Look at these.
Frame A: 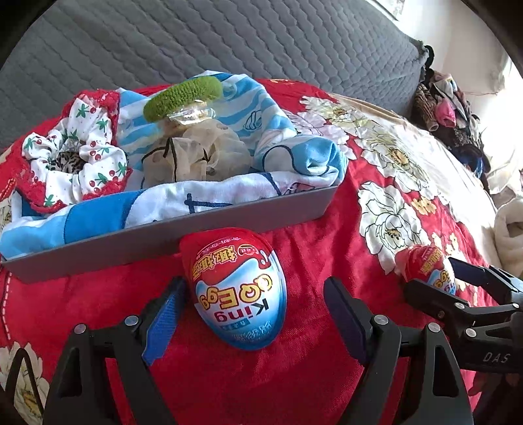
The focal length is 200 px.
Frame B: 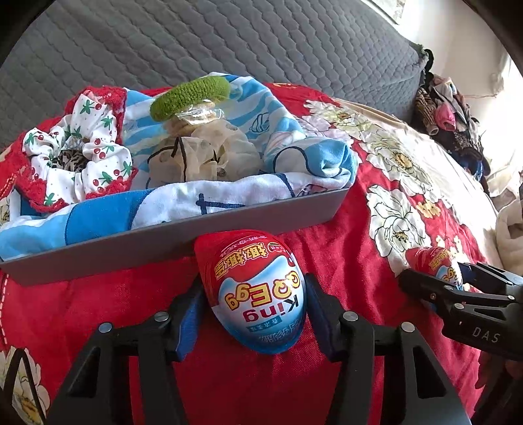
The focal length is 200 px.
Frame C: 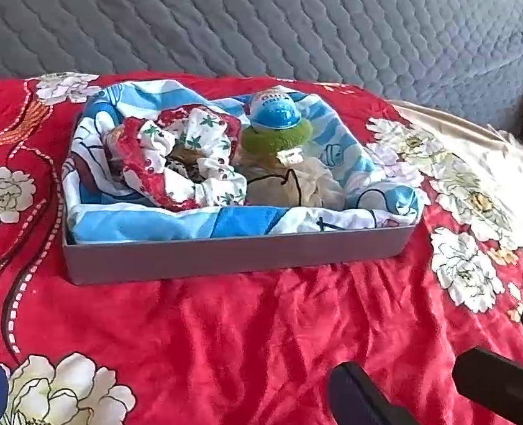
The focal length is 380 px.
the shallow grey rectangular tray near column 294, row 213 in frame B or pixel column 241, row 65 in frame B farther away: pixel column 241, row 65 in frame B
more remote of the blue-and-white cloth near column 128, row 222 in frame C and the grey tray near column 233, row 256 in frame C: the grey tray
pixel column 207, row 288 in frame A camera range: 9.0 cm
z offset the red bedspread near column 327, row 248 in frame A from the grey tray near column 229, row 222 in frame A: 2.2 cm
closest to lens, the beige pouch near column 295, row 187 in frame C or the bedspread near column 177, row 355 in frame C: the bedspread
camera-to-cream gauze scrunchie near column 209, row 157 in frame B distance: 13.3 cm
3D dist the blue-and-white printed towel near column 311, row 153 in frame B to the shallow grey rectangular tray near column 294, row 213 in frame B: 4.0 cm
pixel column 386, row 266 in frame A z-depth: 14.4 cm
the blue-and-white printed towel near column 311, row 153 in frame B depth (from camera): 12.0 cm
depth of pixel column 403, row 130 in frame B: 59.1 cm
